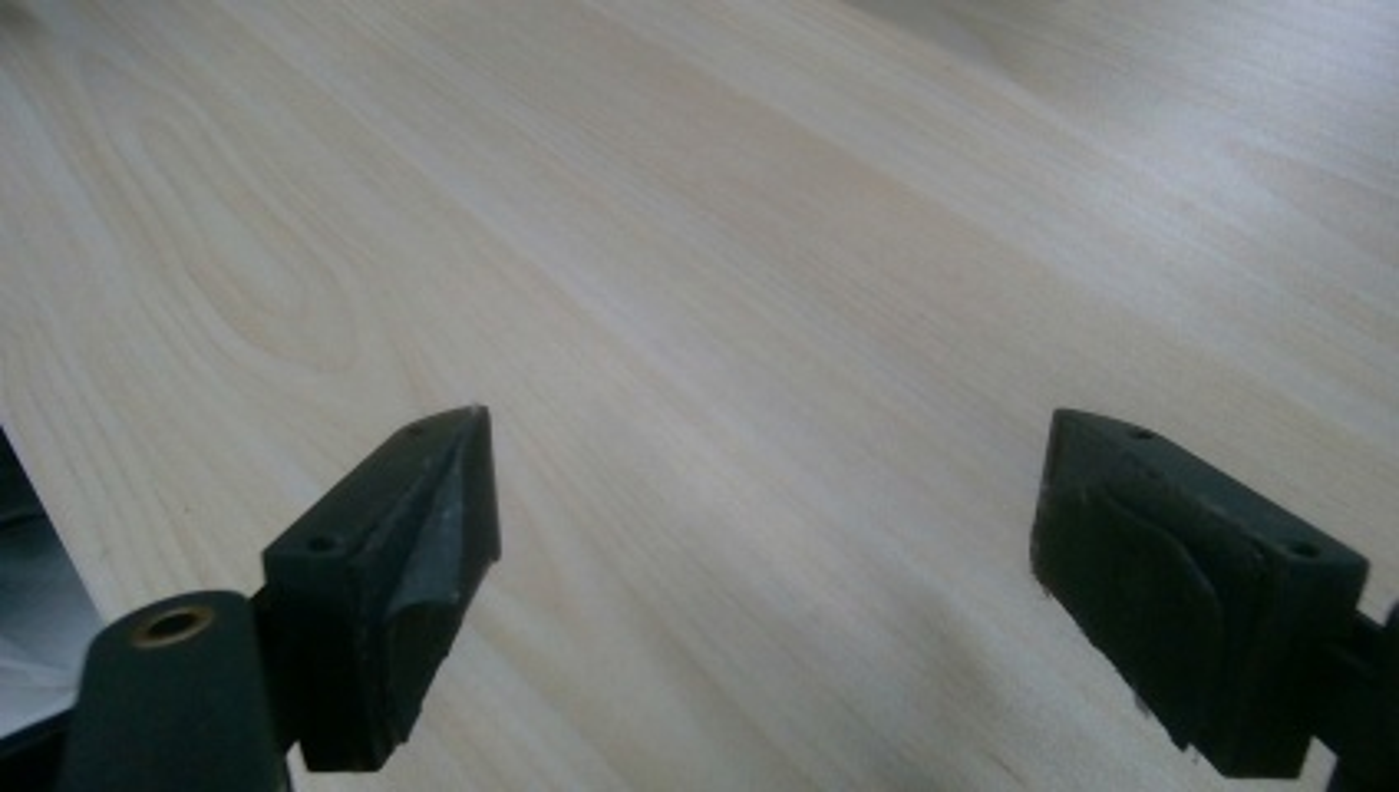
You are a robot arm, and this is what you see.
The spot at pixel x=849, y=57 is 0.0 in above the table.
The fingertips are 1.2 in off the table.
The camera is 5.1 in above the table.
